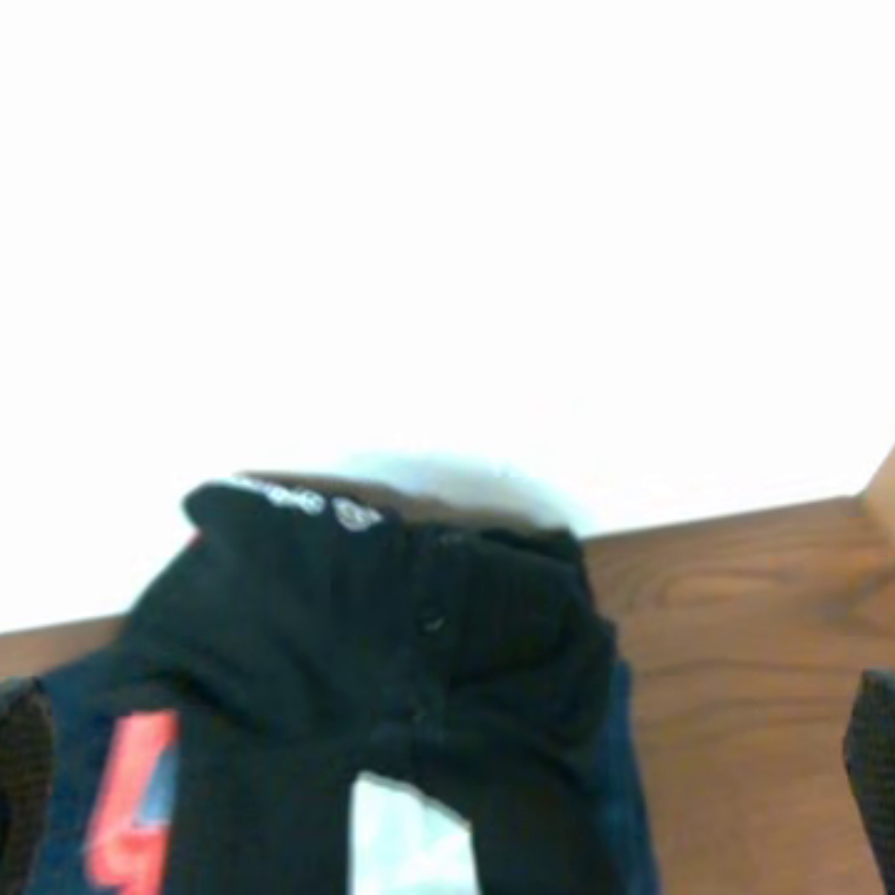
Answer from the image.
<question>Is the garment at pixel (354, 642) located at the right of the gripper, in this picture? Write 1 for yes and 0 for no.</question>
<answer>0</answer>
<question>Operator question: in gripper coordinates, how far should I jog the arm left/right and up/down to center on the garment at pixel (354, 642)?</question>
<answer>left by 4.1 cm, down by 16.3 cm</answer>
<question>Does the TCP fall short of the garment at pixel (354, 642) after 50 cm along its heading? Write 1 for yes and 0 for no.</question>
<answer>0</answer>
